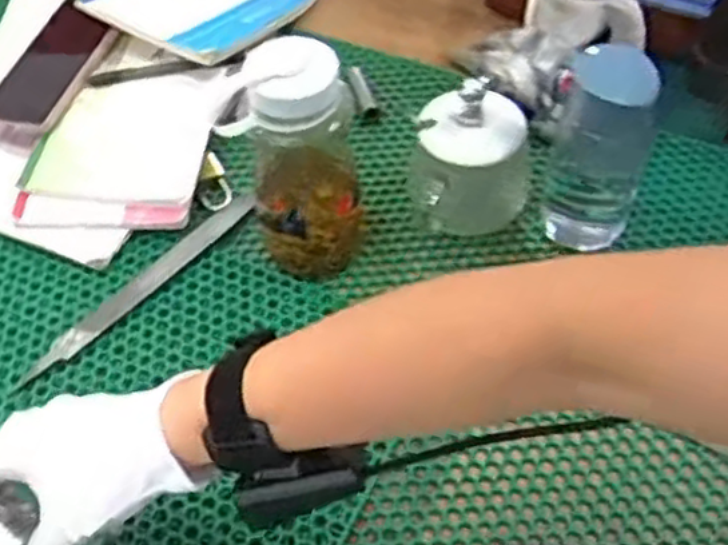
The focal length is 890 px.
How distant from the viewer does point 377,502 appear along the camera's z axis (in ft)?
1.872

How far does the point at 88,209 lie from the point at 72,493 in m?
0.308

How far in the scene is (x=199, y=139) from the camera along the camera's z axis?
720 millimetres

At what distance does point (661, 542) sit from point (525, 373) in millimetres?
251

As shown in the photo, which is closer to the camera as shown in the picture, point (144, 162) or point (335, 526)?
point (335, 526)

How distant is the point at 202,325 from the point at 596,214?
0.312 metres

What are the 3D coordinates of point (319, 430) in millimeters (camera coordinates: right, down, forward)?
(-21, 75, 420)

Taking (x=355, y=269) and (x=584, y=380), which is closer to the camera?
(x=584, y=380)

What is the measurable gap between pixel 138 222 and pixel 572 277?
0.427 metres

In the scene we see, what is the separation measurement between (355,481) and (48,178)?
0.401 m

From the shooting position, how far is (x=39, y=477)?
0.470 metres

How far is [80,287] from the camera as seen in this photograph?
0.677m

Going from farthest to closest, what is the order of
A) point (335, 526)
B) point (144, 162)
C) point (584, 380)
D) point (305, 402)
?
1. point (144, 162)
2. point (335, 526)
3. point (305, 402)
4. point (584, 380)

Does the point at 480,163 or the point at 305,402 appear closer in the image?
the point at 305,402

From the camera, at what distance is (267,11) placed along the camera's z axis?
0.829 metres

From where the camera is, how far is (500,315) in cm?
36.7

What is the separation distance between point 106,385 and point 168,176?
0.592ft

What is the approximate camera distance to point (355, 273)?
2.242 feet

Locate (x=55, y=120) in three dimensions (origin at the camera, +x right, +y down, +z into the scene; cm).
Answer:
(-25.8, -12.7, 74.2)

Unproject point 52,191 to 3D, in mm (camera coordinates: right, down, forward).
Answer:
(-249, -65, 710)

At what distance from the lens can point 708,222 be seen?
0.707m

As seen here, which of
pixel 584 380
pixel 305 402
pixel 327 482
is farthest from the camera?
pixel 327 482

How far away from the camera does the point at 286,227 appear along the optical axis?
638mm
